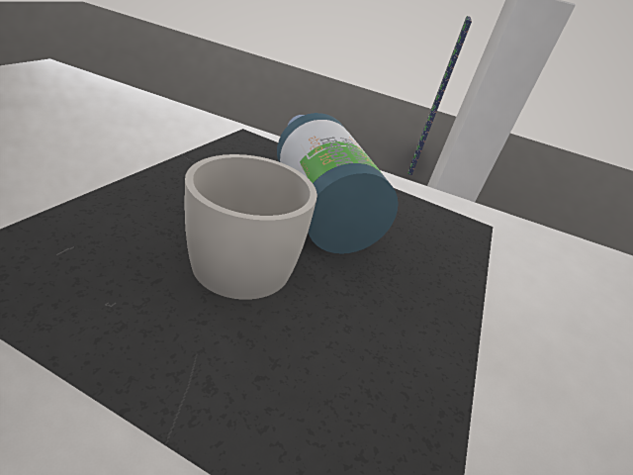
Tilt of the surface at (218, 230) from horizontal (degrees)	89
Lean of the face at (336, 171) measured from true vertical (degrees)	60
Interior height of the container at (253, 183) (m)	0.060
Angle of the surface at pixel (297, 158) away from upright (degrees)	24
